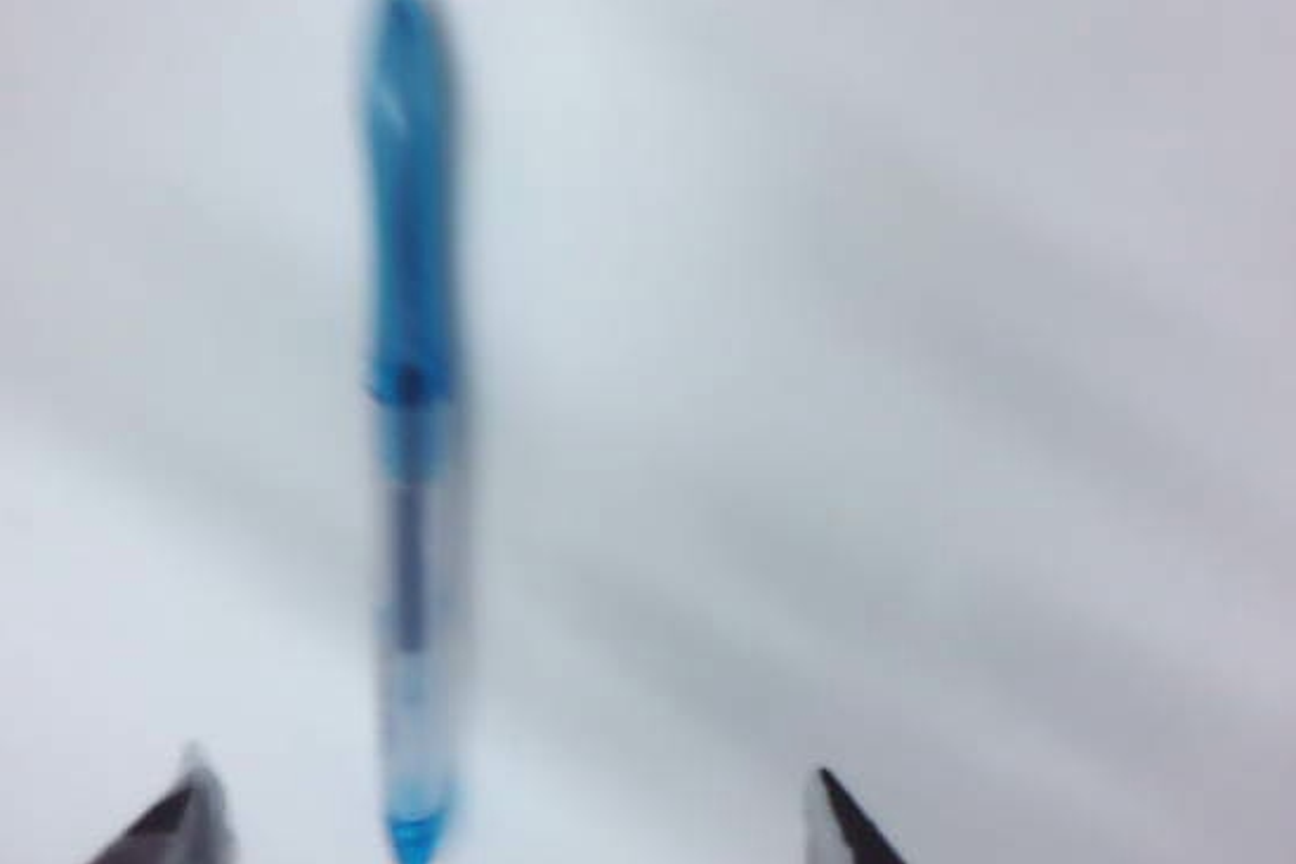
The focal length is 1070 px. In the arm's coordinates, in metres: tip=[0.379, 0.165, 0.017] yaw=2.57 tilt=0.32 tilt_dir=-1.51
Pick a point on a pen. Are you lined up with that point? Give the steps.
Pen: pixel (407, 81)
Where the gripper would land: (643, 500)
Error right in the picture: about -0.031 m
Error up in the picture: about 0.058 m
Picture right, in the arm's axes = (cos(yaw), sin(yaw)) = (cos(2.57), sin(2.57)) = (-0.841, 0.541)
Picture up, in the arm's axes = (-sin(yaw), cos(yaw)) = (-0.541, -0.841)
Move = error right * picture right + error up * picture up = -0.031 * (-0.841, 0.541) + 0.058 * (-0.541, -0.841) = (-0.005, -0.066) m
New position = tip + move = (0.379, 0.165) + (-0.005, -0.066) = (0.374, 0.099) m
Length of the move = sqrt((-0.005)^2 + (-0.066)^2) = 0.066 m
Lined up (within 0.02 m)? 0.066 >= 0.02, so no
